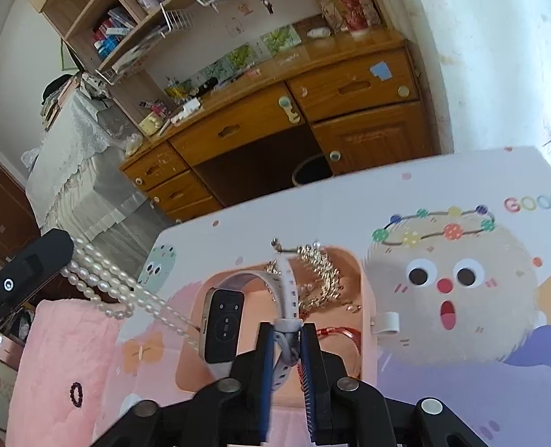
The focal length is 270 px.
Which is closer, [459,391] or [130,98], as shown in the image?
[459,391]

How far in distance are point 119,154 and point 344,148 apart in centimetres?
105.9

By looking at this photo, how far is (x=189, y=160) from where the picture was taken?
39.42 inches

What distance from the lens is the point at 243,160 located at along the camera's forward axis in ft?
4.17

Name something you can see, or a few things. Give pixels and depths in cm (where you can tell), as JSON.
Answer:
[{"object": "pink blanket", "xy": [60, 360], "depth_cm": 71.3}, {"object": "pearl necklace", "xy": [118, 287]}, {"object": "pink jewelry box", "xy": [368, 298], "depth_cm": 19.1}, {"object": "small dark bead bracelet", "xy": [77, 394]}, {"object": "smartwatch", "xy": [223, 318], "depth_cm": 14.3}, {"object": "cartoon-print table", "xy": [497, 405], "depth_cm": 11.2}]

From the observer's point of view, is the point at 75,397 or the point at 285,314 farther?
the point at 75,397

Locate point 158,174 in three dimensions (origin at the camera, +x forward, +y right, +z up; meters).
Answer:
(1.078, -0.493, 0.223)

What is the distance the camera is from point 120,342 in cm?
37.8

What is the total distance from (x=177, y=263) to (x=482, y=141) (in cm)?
53.9

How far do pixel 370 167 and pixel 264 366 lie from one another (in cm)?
85.6

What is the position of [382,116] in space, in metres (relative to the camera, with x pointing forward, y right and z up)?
(0.704, 0.299, 0.317)

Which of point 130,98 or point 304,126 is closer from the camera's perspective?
point 304,126

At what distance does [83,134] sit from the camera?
3.444 feet

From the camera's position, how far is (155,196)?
1193 mm

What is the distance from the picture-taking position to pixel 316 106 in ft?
2.40

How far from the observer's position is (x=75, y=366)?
0.64 metres

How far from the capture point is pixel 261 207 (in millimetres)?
407

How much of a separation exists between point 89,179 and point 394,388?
1.42m
